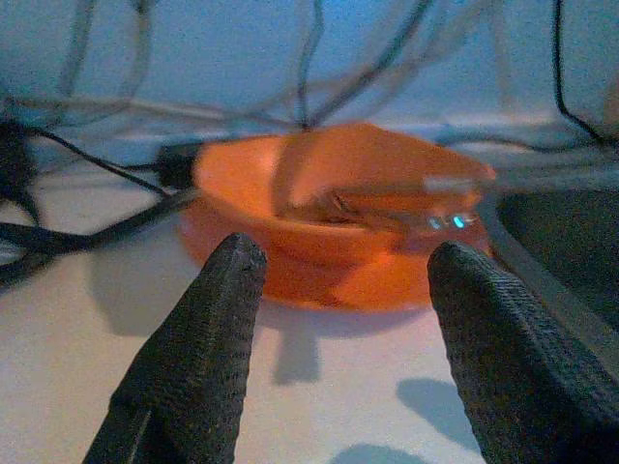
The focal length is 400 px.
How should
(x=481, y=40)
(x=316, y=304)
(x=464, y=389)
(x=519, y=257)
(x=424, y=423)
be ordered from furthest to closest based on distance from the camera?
(x=481, y=40), (x=519, y=257), (x=316, y=304), (x=424, y=423), (x=464, y=389)

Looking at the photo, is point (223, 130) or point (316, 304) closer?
point (316, 304)

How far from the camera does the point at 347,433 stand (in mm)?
167

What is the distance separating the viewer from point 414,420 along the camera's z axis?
0.170 metres

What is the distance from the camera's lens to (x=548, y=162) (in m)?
0.427

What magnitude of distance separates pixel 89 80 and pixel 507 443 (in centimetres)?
47.0

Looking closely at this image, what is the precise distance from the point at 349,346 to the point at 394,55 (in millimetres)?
330

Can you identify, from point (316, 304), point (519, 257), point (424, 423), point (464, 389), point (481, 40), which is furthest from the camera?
point (481, 40)

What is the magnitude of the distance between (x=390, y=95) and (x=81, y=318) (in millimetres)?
365

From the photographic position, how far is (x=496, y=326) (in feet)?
0.229

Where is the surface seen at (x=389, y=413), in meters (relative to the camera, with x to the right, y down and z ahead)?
(0.033, 0.078, 0.174)

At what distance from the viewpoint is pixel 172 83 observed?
40.9cm

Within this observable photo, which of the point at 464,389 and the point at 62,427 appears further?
the point at 62,427

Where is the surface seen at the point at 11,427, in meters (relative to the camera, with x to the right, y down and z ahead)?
(-0.133, 0.082, 0.170)

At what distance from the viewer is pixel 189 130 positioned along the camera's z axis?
43.3cm

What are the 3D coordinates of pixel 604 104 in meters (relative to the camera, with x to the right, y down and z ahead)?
(0.341, -0.158, 0.454)

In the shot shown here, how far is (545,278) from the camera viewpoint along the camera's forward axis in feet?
0.792

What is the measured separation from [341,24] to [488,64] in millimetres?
169

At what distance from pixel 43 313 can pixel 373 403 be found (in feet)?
0.657

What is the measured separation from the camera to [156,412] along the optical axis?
0.182ft

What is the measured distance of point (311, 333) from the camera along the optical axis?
0.213 m

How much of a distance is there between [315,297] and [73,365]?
0.129 m

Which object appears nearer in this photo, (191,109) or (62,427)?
(62,427)
